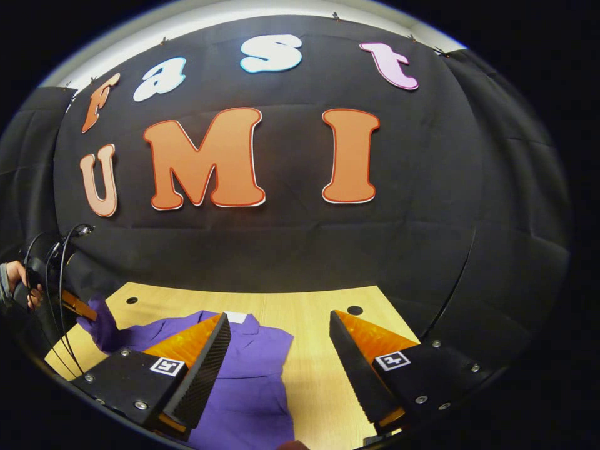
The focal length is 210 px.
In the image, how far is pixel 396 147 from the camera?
496 mm

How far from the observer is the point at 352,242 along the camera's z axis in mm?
624

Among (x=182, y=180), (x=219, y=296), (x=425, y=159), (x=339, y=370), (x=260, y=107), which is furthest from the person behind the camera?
(x=219, y=296)

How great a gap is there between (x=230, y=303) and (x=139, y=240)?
413 mm

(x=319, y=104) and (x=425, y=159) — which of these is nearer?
(x=319, y=104)

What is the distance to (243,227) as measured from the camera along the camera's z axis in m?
0.557

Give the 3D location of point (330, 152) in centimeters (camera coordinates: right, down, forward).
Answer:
(8.3, -21.3, 48.9)

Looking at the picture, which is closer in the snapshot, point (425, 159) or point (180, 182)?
point (180, 182)

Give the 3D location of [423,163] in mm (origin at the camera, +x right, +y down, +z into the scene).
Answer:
(397, -220, 520)

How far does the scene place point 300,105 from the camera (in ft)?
1.410

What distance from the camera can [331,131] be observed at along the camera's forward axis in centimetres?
46.4

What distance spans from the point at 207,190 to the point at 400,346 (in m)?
0.541

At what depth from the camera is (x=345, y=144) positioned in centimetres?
48.0

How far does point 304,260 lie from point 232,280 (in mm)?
268

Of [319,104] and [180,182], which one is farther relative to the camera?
[180,182]

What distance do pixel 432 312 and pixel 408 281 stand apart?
11.38 inches

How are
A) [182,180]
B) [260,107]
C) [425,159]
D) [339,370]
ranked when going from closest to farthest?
[339,370] → [260,107] → [182,180] → [425,159]

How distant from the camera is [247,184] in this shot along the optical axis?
0.497 metres

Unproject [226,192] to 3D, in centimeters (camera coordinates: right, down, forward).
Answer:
(-19.1, -9.8, 49.9)

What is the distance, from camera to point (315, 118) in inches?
17.60

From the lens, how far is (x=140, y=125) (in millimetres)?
386

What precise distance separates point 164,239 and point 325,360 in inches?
24.61

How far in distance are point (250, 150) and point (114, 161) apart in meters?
0.472
